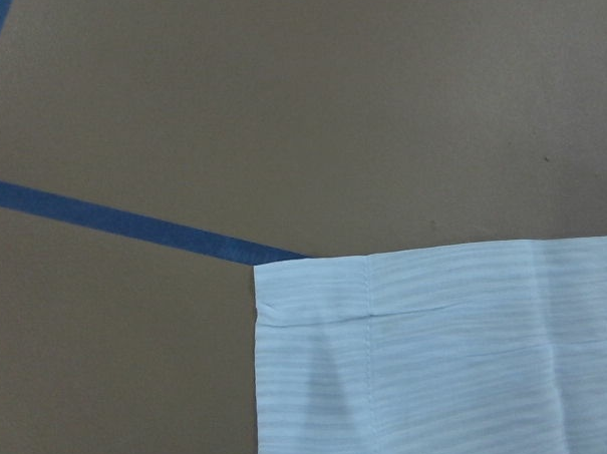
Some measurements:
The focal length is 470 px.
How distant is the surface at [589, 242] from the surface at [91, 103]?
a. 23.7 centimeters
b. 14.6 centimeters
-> a.
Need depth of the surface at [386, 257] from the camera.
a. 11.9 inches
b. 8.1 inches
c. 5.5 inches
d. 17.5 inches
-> b.
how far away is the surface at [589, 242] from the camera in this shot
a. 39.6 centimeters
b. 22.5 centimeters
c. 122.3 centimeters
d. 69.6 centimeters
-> b.
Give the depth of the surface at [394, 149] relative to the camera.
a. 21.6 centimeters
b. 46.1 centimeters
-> a.
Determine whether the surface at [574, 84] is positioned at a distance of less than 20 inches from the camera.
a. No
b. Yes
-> b.
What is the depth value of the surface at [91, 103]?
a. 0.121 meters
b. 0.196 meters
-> b.
